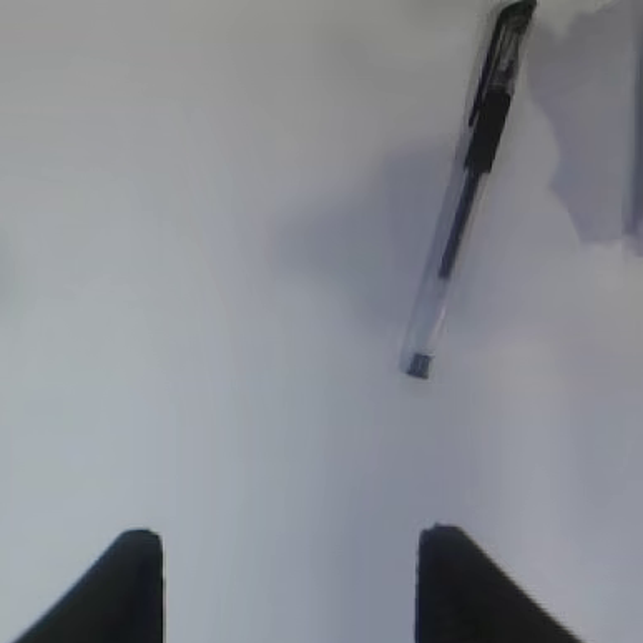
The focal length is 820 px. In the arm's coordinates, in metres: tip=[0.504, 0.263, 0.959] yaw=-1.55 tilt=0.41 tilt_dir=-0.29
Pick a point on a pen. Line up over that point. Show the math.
Pen: pixel (495, 90)
Where the gripper would land: (217, 468)
Error right in the image ≈ 0.102 m
Error up in the image ≈ 0.144 m
Image right, in the arm's axes = (cos(yaw), sin(yaw)) = (cos(-1.55), sin(-1.55)) = (0.021, -1.000)
Image up, in the arm's axes = (-sin(yaw), cos(yaw)) = (1.000, 0.021)
Move = error right × image right + error up × image up = 0.102 × (0.021, -1.000) + 0.144 × (1.000, 0.021) = (0.146, -0.099) m
Target = tip + move = (0.504, 0.263) + (0.146, -0.099) = (0.650, 0.164) m
Length of the move = √(0.146² + (-0.099)²) = 0.176 m
Lined up before the move (within 0.02 m)? 0.176 ≥ 0.02, so no
